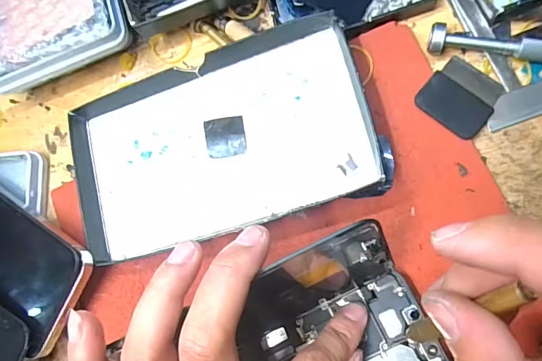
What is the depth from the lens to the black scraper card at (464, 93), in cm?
24.4
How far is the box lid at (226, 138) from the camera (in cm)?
26.4
